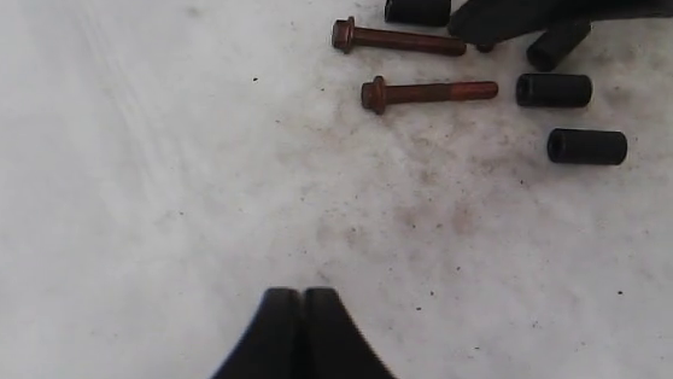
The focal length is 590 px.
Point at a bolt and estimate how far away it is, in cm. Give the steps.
Location: (379, 93)
Edges: (362, 94), (470, 100)
Apparent size = √((470 − 362)² + (100 − 94)²) = 108 px
Real size ≈ 6.1 cm
Depth = focal length × real size / apparent size = 590 × 6.1 / 108 = 33.3 cm
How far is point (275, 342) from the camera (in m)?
0.092
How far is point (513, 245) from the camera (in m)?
0.296
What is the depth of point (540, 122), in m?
0.322
